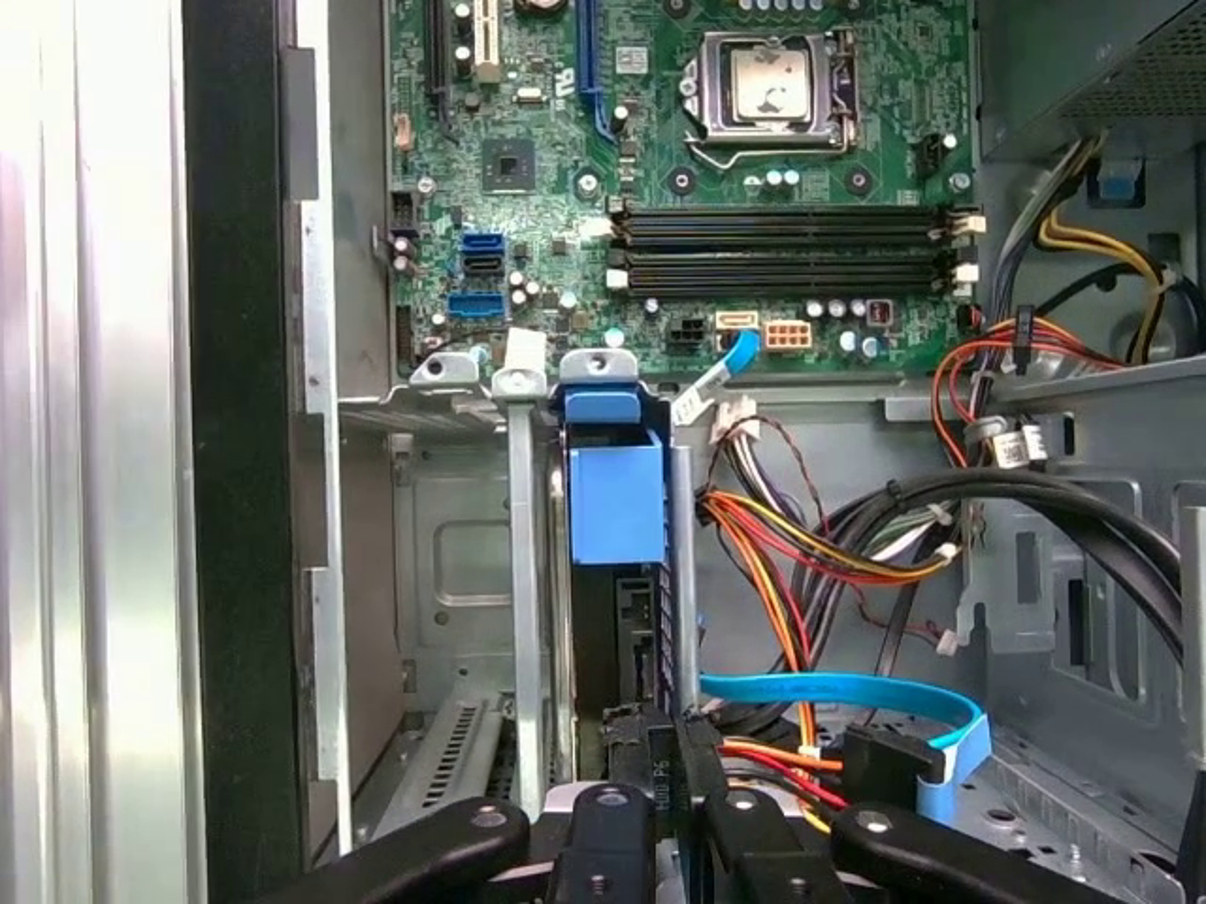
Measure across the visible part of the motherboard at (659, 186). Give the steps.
Actual size ≈ 24.6 cm
Edge pixels: (390, 188), (972, 184)
Size in the image = √((972 - 390)² + (188 - 184)²) = 582 px
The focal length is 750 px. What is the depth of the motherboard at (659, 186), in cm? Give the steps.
Distance = focal length × actual size / size in the image = 750 × 24.6 / 582 = 31.7 cm
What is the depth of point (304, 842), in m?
0.150
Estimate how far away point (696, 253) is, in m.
0.310
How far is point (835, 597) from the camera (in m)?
0.273
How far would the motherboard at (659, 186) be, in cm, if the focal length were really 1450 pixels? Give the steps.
Distance = focal length × actual size / size in the image = 1450 × 24.6 / 582 = 61.3 cm
